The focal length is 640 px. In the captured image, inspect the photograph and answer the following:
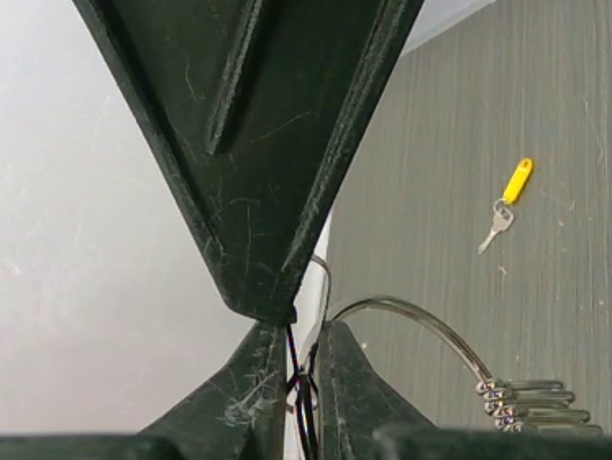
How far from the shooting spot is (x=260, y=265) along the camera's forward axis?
122 millimetres

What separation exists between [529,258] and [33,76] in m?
0.57

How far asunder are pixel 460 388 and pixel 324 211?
0.54m

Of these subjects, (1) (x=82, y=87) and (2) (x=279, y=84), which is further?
(1) (x=82, y=87)

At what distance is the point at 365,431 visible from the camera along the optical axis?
0.08 metres

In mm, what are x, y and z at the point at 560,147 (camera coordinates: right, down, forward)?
(237, -77, 599)

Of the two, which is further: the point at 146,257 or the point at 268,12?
the point at 146,257

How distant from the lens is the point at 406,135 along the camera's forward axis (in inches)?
31.84

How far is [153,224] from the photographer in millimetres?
779

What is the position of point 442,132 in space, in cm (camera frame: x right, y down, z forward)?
(15.8, -11.3, 75.1)

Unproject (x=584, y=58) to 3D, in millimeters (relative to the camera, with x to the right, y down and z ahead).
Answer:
(262, -161, 605)

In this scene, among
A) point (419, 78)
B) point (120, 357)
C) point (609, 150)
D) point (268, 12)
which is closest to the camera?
point (268, 12)

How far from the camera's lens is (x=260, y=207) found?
11.8cm

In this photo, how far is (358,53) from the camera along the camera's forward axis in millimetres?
111

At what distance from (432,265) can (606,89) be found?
24.2 centimetres

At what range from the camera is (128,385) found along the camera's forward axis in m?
0.73

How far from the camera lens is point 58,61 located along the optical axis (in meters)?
0.75

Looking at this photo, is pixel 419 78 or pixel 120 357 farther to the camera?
pixel 419 78

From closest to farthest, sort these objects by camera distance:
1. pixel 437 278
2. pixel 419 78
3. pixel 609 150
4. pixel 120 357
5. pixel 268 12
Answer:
1. pixel 268 12
2. pixel 609 150
3. pixel 437 278
4. pixel 120 357
5. pixel 419 78

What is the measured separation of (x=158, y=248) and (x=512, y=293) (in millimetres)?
415

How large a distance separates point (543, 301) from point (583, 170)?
0.12 meters

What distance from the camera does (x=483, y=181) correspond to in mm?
670

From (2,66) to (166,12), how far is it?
69.8 centimetres
